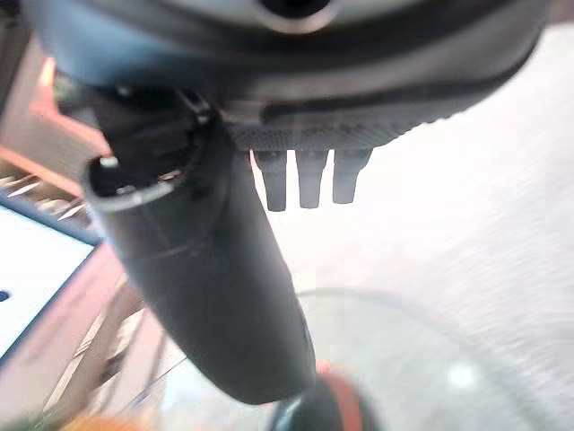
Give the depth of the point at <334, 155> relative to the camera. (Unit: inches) 4.1 in
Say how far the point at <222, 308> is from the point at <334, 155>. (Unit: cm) 6.9 cm
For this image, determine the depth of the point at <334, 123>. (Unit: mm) 62 mm
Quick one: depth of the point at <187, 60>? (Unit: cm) 4.5 cm
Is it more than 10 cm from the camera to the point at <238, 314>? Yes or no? no
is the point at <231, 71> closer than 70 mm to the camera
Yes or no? yes
